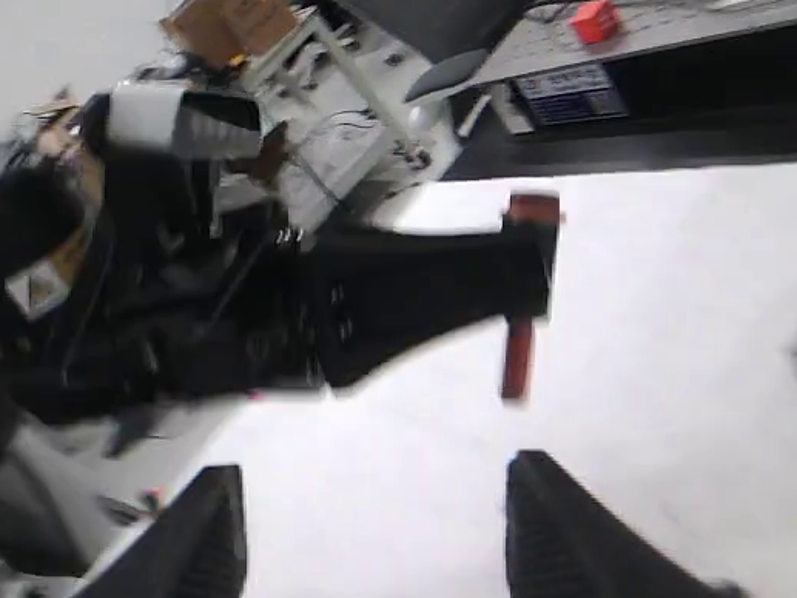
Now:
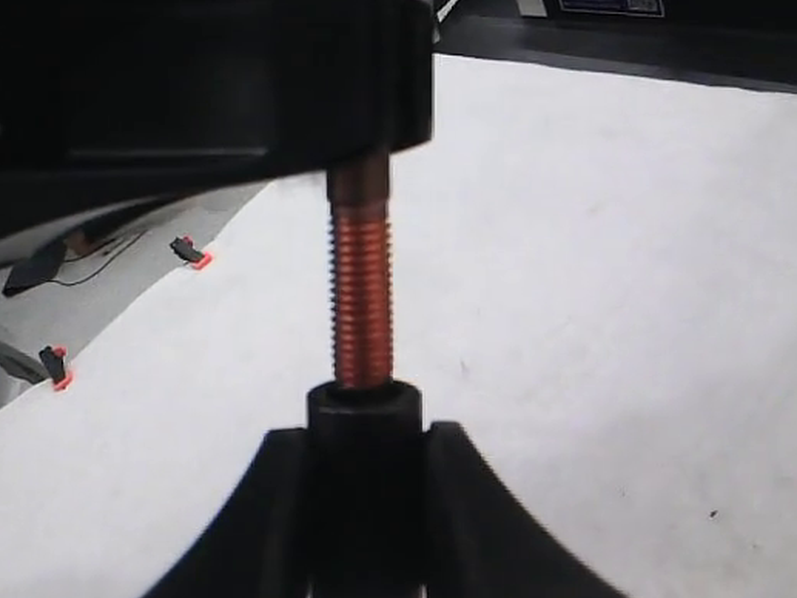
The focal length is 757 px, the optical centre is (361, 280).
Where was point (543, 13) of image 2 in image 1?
[530, 128]
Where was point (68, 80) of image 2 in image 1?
moved
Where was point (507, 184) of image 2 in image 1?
hidden
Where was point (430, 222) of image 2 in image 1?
hidden
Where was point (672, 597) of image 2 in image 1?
hidden
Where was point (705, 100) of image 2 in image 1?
[664, 187]
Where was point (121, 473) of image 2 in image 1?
hidden
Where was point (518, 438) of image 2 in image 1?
hidden
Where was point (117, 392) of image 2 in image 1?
hidden
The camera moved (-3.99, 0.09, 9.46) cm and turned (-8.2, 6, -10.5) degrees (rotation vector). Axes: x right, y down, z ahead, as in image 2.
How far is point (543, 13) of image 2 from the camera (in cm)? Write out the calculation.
Match in image 1: (530, 128)
Lens distortion: small
Without the rotation = (530, 128) rotated by (8.2, -6, 10.5) degrees = (488, 43)
Shift in x = 488 − 543 = -55 px
Pixels from centre = 488 − 361 = 127 px
Depth = (focal length × move right − pixels from centre × move ahead) / shift = (757 × (-3.99) − 127 × 9.46) / (-55) = (-3020.43 − 1201.42) / (-55) = -4221.85 / (-55) = 76.8 cm
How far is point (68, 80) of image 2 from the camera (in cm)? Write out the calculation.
Match in image 1: it moved, so can't triangulate
Estimated depth ≈ 10.2 cm
